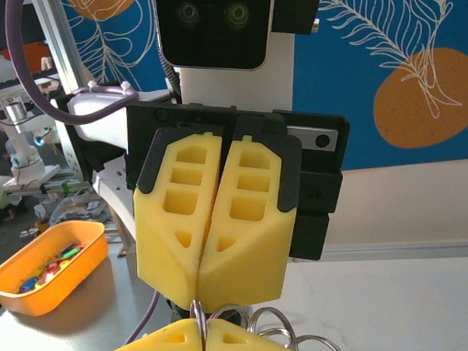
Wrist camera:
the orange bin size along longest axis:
24 centimeters.
